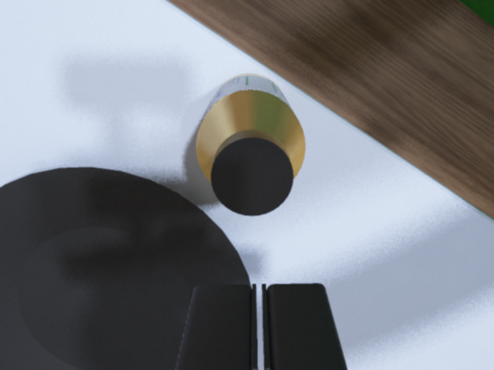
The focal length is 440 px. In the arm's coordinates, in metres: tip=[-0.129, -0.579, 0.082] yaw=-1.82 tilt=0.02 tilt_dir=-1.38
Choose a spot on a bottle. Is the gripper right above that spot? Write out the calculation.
Bottle: pixel (250, 151)
Going straight down, the gripper lands at: (253, 181)
Error right in the image ≈ -0.001 m
Error up in the image ≈ 0.011 m
Image right, in the arm's axes = (cos(yaw), sin(yaw)) = (cos(-1.82), sin(-1.82)) = (-0.247, -0.969)
Image up, in the arm's axes = (-sin(yaw), cos(yaw)) = (0.969, -0.247)
Move = error right × image right + error up × image up = -0.001 × (-0.247, -0.969) + 0.011 × (0.969, -0.247) = (0.011, -0.002) m
Target = tip + move = (-0.129, -0.579) + (0.011, -0.002) = (-0.118, -0.581) m
Distance to move = √(0.011² + (-0.002)²) = 0.011 m
Lined up (within 0.02 m)? 0.011 < 0.02, so yes
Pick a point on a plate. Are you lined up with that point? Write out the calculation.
Plate: pixel (102, 270)
Going straight down, the gripper lands at: (253, 181)
Error right in the image ≈ -0.110 m
Error up in the image ≈ -0.111 m
Image right, in the arm's axes = (cos(yaw), sin(yaw)) = (cos(-1.82), sin(-1.82)) = (-0.247, -0.969)
Image up, in the arm's axes = (-sin(yaw), cos(yaw)) = (0.969, -0.247)
Move = error right × image right + error up × image up = -0.110 × (-0.247, -0.969) + (-0.111) × (0.969, -0.247) = (-0.080, 0.134) m
Target = tip + move = (-0.129, -0.579) + (-0.080, 0.134) = (-0.209, -0.445) m
Distance to move = √((-0.080)² + 0.134²) = 0.156 m
Lined up (within 0.02 m)? 0.156 ≥ 0.02, so no
